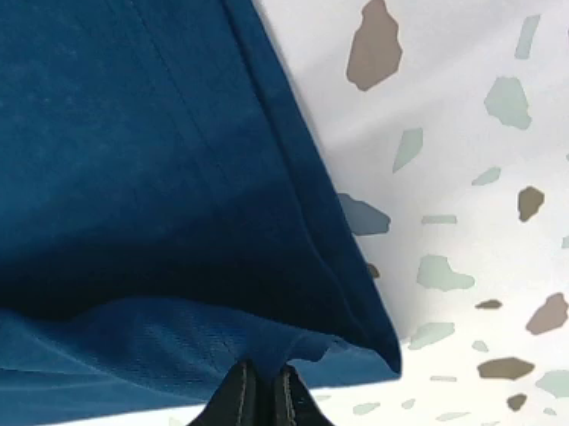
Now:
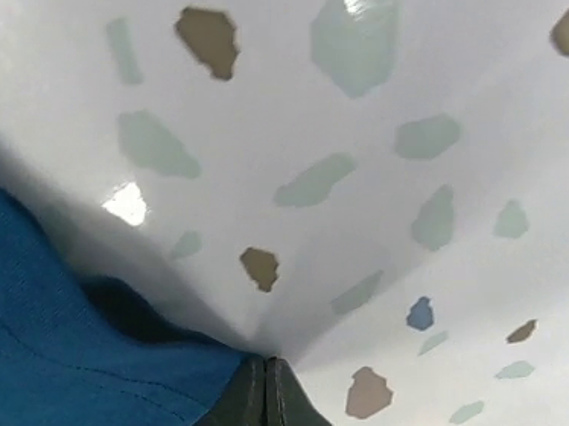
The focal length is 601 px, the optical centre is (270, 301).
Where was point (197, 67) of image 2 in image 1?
[568, 56]
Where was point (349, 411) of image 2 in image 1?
[528, 326]
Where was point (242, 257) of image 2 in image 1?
[521, 193]
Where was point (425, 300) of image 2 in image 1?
out of view
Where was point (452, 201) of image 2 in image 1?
out of view
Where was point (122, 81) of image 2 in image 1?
[514, 55]
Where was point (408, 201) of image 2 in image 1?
out of view
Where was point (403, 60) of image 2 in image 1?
out of view
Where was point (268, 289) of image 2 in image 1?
[525, 220]
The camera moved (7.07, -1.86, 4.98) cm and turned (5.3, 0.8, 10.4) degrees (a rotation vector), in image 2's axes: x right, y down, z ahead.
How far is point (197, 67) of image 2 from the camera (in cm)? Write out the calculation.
Match in image 1: (568, 56)
Lens distortion: small
Without the rotation = (568, 56) rotated by (-5.3, -0.8, -10.4) degrees = (505, 73)
Shift in x = 505 - 197 = 308 px
Pixels from centre = 505 - 270 = 235 px
Depth = (focal length · move right - pixels from centre · move ahead) / shift = (601 · 7.07 - 235 · 4.98) / 308 = (4249.07 - 1170.3) / 308 = 3078.77 / 308 = 10.0 cm
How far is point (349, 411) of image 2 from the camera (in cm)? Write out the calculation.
Match in image 1: (528, 326)
Lens distortion: small
Without the rotation = (528, 326) rotated by (-5.3, -0.8, -10.4) degrees = (525, 335)
Shift in x = 525 - 349 = 176 px
Pixels from centre = 525 - 270 = 255 px
Depth = (focal length · move right - pixels from centre · move ahead) / shift = (601 · 7.07 - 255 · 4.98) / 176 = (4249.07 - 1269.9) / 176 = 2979.17 / 176 = 16.9 cm
